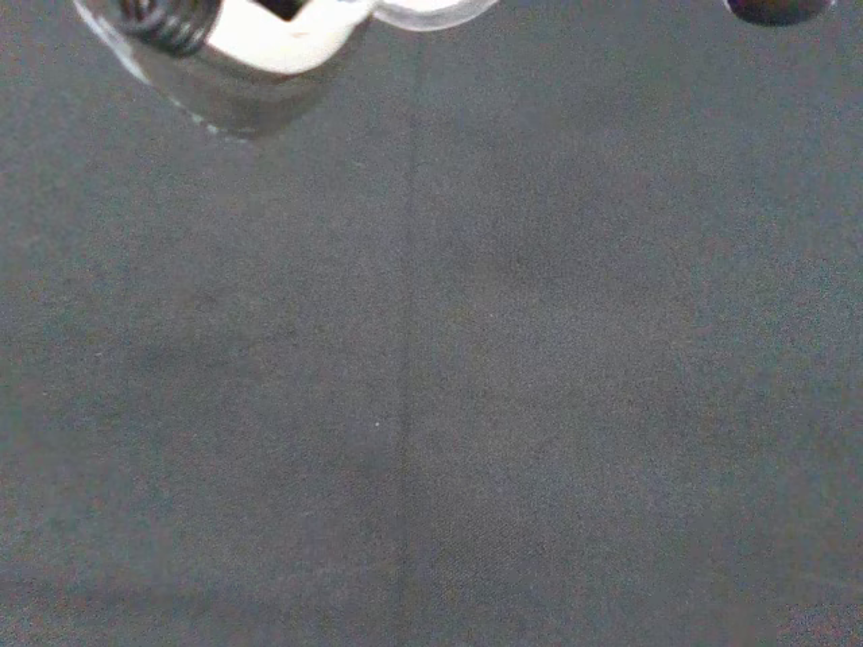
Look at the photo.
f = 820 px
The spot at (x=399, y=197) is 0.0 centimeters above the table.
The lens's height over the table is 22.9 centimeters.
